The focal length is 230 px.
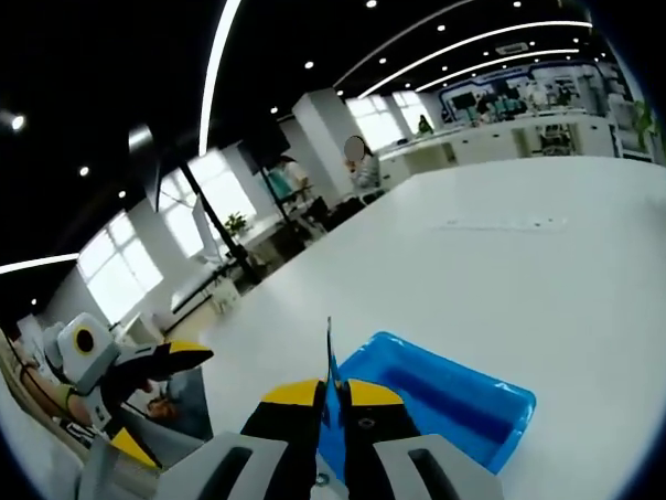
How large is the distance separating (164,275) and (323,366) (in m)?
4.042

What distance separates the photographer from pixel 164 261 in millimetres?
3167

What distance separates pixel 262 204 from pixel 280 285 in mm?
3655

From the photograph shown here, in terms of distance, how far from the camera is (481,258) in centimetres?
31.5

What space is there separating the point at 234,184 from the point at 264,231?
88.14 inches

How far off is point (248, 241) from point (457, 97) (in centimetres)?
486.4

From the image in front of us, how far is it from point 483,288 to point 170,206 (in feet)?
13.915

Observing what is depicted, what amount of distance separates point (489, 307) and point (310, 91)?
4219 millimetres

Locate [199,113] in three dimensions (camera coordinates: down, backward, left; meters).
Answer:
(-1.920, -2.398, 1.809)

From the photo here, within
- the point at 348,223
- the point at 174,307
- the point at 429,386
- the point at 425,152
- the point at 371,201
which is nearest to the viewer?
the point at 429,386

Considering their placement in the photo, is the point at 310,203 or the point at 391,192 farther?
the point at 310,203

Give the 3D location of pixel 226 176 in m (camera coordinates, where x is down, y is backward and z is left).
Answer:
(-1.331, -3.659, 1.860)

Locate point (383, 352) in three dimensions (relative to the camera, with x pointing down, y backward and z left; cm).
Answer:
(10.3, -21.6, -5.1)

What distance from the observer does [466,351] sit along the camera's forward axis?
0.650ft

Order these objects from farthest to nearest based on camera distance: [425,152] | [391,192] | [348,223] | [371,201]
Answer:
1. [425,152]
2. [371,201]
3. [391,192]
4. [348,223]

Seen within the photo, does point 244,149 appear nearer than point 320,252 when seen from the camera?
No

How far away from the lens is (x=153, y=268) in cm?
306.0

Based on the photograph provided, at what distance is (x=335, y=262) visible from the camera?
585mm

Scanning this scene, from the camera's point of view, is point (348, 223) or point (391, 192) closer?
point (348, 223)

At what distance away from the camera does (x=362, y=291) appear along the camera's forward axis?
40.3cm

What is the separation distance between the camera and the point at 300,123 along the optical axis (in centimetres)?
373.2

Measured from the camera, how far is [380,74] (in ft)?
12.311

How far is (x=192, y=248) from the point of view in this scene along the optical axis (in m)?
3.410
